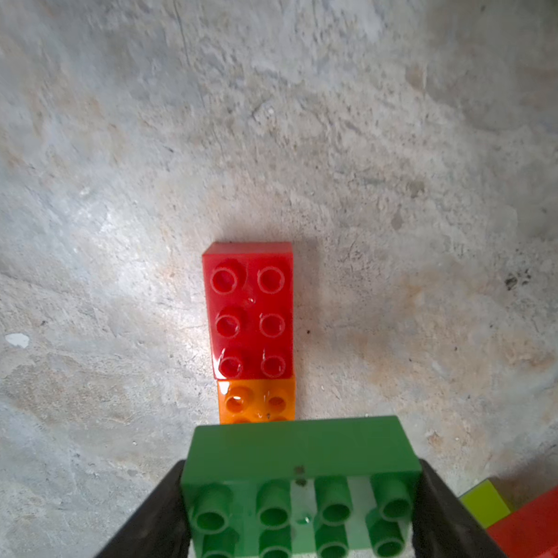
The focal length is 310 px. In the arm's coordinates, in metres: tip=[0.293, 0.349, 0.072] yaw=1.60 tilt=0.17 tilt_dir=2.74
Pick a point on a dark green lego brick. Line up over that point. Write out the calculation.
Dark green lego brick: pixel (263, 471)
Spot straight below the gripper: (297, 473)
Error right in the image: about -0.010 m
Error up in the image: about 0.011 m
Image right, in the arm's axes = (cos(yaw), sin(yaw)) = (cos(1.60), sin(1.60)) = (-0.029, 1.000)
Image up, in the arm's axes = (-sin(yaw), cos(yaw)) = (-1.000, -0.029)
Move = error right * image right + error up * image up = -0.010 * (-0.029, 1.000) + 0.011 * (-1.000, -0.029) = (-0.011, -0.010) m
New position = tip + move = (0.293, 0.349) + (-0.011, -0.010) = (0.282, 0.339) m
Distance to move = sqrt((-0.011)^2 + (-0.010)^2) = 0.015 m
Lined up already (within 0.02 m)? 0.015 < 0.02, so yes
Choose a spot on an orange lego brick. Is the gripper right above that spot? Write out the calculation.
Orange lego brick: pixel (250, 400)
Spot straight below the gripper: (297, 473)
Error right in the image: about -0.017 m
Error up in the image: about 0.002 m
Image right, in the arm's axes = (cos(yaw), sin(yaw)) = (cos(1.60), sin(1.60)) = (-0.029, 1.000)
Image up, in the arm's axes = (-sin(yaw), cos(yaw)) = (-1.000, -0.029)
Move = error right * image right + error up * image up = -0.017 * (-0.029, 1.000) + 0.002 * (-1.000, -0.029) = (-0.002, -0.017) m
New position = tip + move = (0.293, 0.349) + (-0.002, -0.017) = (0.291, 0.332) m
Distance to move = sqrt((-0.002)^2 + (-0.017)^2) = 0.017 m
Lined up (within 0.02 m)? 0.017 < 0.02, so yes
